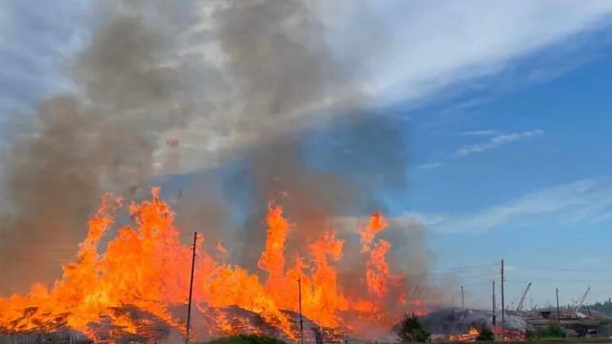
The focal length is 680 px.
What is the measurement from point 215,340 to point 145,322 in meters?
22.7

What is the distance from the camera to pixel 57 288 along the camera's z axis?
223 feet

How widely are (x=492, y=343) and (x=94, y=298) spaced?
124ft

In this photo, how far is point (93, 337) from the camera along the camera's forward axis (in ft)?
196

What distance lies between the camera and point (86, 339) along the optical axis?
56653 mm

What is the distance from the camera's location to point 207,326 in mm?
77104

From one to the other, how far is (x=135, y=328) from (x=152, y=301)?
8.91m

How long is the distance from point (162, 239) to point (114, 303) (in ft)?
27.2

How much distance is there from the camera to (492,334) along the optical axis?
79907 mm

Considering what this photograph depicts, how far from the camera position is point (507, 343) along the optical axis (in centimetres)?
6109

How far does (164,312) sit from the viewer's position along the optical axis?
76.0 meters

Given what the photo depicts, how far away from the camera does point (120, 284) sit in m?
69.1

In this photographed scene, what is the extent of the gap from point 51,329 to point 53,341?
669 inches

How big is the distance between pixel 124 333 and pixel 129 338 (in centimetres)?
155

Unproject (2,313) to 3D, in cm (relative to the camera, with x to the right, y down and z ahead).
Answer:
(-3120, 1468, 6762)

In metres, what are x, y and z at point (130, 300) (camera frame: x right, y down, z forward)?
(-18.70, 13.74, 71.30)

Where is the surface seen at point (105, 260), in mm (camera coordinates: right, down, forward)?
(-20582, 9109, 68560)

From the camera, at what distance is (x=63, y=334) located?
45.7 m
